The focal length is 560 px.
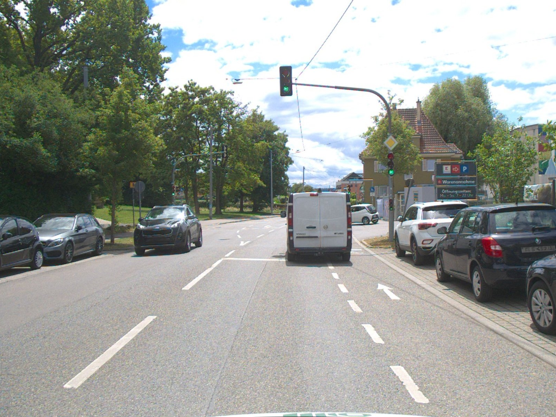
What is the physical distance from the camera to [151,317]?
782 centimetres

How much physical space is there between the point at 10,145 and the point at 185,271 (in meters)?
11.5

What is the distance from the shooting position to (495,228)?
337 inches

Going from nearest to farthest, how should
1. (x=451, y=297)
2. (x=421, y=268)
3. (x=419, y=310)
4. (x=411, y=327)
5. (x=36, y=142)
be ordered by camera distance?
(x=411, y=327)
(x=419, y=310)
(x=451, y=297)
(x=421, y=268)
(x=36, y=142)

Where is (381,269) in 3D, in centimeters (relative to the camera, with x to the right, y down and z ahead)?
(258, 146, 1394)

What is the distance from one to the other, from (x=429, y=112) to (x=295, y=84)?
5711 cm

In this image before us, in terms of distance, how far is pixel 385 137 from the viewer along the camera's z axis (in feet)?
75.4

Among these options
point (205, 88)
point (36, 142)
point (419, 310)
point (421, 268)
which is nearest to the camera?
point (419, 310)

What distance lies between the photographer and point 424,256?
14228mm

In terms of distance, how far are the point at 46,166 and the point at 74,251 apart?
5.70 meters

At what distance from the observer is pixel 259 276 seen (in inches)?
492

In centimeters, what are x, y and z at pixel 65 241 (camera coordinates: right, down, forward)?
(-645, 94, 1726)

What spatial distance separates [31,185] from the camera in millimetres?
26302

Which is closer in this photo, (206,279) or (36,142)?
(206,279)

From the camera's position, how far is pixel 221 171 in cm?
7428

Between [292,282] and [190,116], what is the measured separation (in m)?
60.7

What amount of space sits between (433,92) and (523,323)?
237 feet

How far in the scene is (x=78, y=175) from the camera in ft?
83.5

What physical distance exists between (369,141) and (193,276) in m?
12.9

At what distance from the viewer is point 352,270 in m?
13.7

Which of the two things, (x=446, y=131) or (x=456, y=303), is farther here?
(x=446, y=131)

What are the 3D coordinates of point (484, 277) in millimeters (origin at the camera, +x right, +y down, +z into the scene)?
(3292, 1048, 8837)

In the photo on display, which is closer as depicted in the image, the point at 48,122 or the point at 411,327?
the point at 411,327
